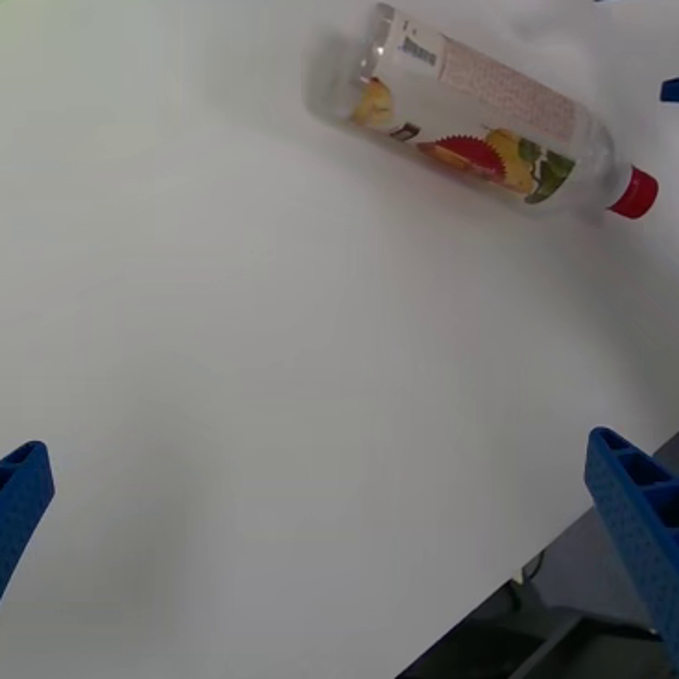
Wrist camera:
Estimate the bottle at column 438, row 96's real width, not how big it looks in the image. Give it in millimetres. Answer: I'd say 66mm.
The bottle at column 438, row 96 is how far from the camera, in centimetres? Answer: It's 40.1cm away.
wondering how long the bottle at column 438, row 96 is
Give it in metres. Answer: Roughly 0.208m.
